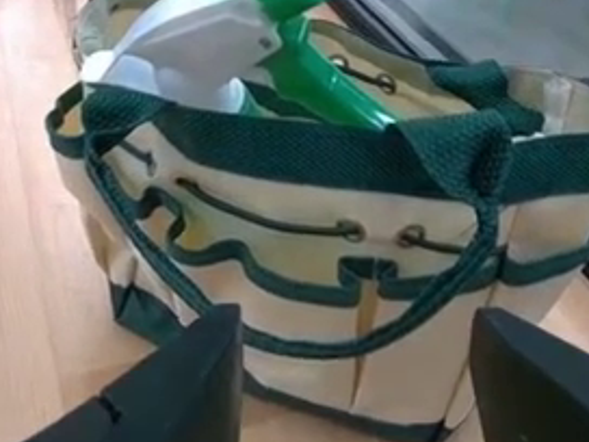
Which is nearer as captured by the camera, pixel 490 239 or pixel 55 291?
pixel 490 239

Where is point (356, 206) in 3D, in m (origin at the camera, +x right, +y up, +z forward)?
(0.019, 0.004, 0.212)

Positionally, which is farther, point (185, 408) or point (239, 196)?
point (239, 196)

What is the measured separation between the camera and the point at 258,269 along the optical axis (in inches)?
9.34

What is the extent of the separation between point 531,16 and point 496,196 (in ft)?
9.606

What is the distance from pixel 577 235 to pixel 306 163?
0.092 m

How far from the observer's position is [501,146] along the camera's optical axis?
0.193m

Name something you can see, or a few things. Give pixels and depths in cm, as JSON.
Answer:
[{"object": "spray bottle", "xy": [228, 27], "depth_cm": 20.7}]

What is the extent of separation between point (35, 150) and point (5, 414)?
0.192 meters

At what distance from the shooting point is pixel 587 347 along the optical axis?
14.27 inches

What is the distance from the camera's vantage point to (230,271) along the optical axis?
0.800 ft

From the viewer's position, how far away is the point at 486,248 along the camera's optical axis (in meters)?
0.211

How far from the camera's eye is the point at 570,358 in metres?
0.085

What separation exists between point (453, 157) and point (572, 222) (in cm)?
5.3

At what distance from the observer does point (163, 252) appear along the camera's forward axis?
0.249m

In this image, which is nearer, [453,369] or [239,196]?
[239,196]

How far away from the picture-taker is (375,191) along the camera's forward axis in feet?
0.679

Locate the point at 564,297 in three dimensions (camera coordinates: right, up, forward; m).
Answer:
(0.150, -0.043, 0.389)
